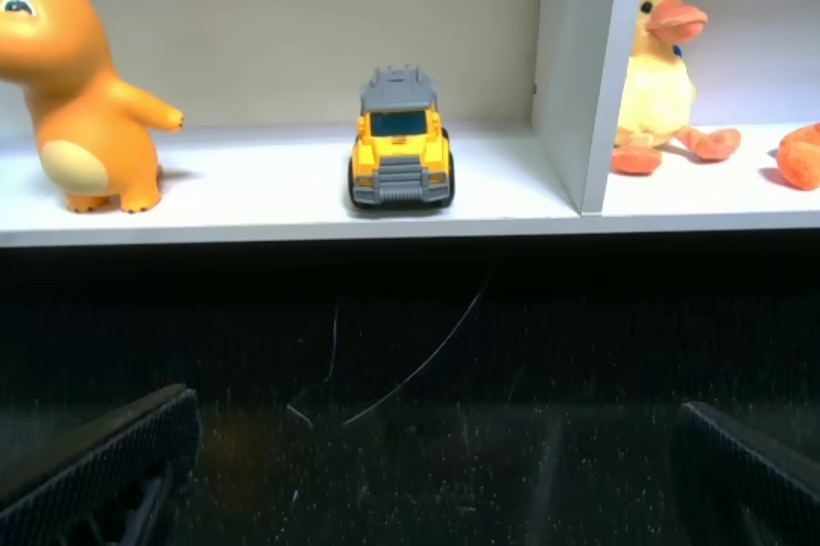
> If the yellow plush duck were slid straight up to the top edge of the photo, would it still be in the left half?
no
> Dragging the mouse pointer from the yellow plush duck to the yellow truck in this image, which way would it move, right or left?
left
